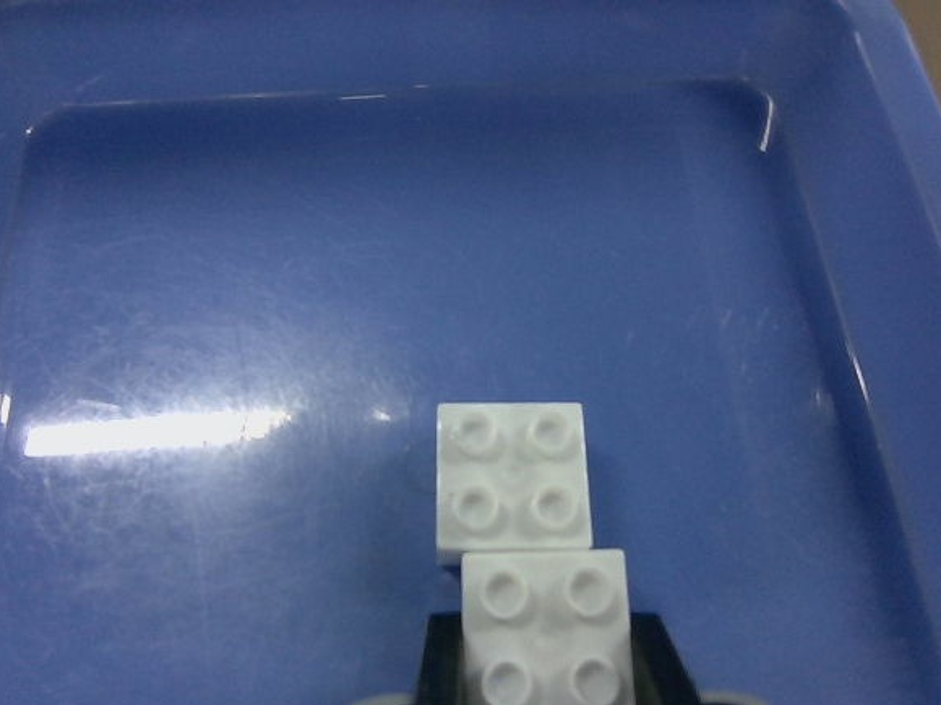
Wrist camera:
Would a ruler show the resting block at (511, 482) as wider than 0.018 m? yes
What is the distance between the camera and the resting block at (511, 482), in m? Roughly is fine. Maybe 0.16 m.
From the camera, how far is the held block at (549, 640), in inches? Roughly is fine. Estimated at 6 in.
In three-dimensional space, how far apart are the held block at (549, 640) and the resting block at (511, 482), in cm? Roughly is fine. 3 cm or so.
